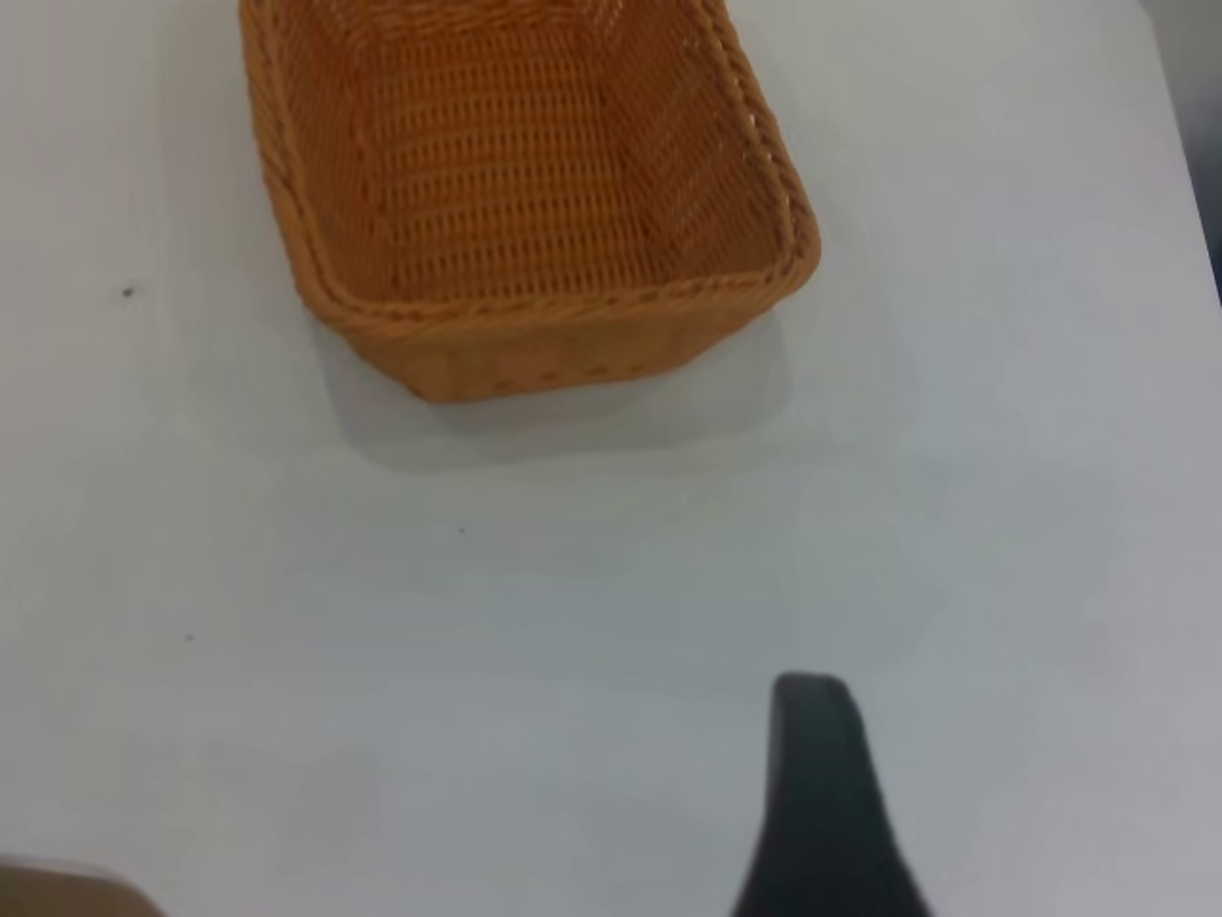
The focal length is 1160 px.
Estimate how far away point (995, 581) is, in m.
0.485
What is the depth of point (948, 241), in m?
0.583
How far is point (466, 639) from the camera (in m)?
0.451
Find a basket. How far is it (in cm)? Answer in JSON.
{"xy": [531, 195], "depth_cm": 55.5}
